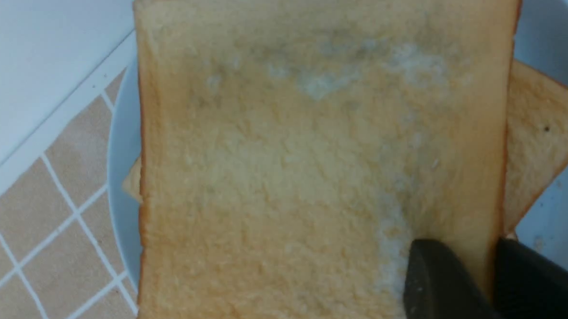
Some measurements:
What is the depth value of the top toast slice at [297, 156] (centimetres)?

10.8

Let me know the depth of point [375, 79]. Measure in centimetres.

10.5

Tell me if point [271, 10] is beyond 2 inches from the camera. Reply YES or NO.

YES

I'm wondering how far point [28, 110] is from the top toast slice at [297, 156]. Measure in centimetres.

17.1

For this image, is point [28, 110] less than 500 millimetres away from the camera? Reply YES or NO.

YES

